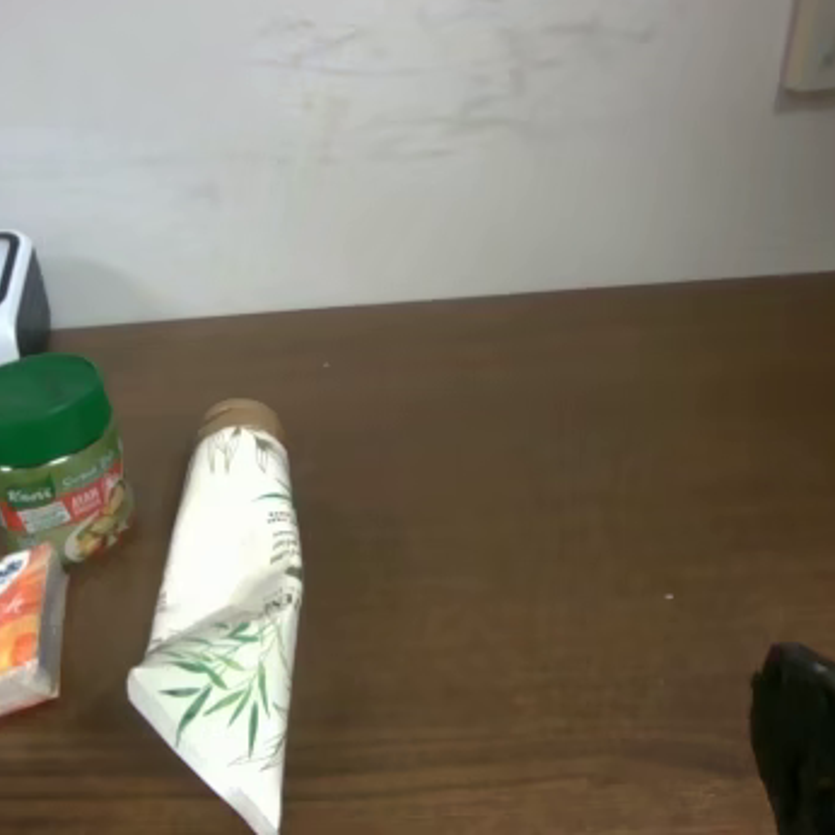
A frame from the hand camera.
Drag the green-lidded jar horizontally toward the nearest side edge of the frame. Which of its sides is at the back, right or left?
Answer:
right
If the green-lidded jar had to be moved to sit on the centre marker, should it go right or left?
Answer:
right
